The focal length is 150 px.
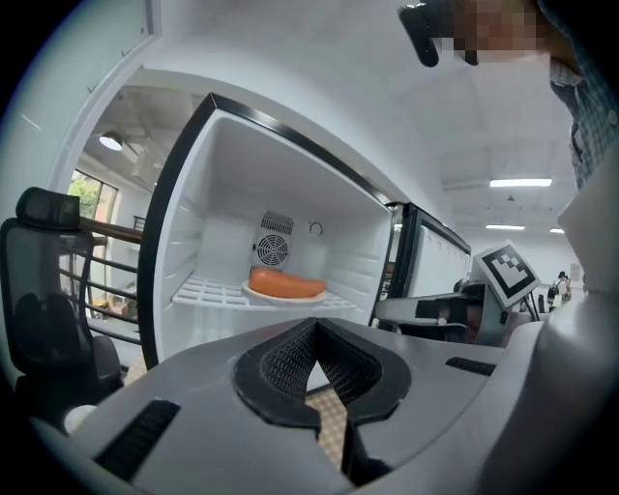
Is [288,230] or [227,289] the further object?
[288,230]

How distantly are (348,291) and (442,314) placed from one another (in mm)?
262

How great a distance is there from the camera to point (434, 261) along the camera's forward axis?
32.0 centimetres

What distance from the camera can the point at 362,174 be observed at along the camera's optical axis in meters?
0.24

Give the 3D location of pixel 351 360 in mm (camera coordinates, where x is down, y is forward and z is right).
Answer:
(61, 65, 21)

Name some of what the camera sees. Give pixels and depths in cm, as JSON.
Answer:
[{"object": "sausage", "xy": [286, 283], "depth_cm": 25.2}]

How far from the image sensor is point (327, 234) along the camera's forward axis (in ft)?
1.54

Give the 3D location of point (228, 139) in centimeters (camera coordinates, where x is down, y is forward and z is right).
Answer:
(-14.6, 15.6, -11.4)

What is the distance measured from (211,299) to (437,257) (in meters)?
0.51

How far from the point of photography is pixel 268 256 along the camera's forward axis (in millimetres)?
369

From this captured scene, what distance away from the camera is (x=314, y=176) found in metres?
0.24

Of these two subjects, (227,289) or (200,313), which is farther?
(200,313)

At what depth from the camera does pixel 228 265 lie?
1.055 feet

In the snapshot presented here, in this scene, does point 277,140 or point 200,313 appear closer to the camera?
point 277,140

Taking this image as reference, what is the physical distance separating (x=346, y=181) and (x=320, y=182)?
0.154 feet

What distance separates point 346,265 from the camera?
1.270 feet

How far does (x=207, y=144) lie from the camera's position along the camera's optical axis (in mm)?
131

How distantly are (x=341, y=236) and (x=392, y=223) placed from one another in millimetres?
149
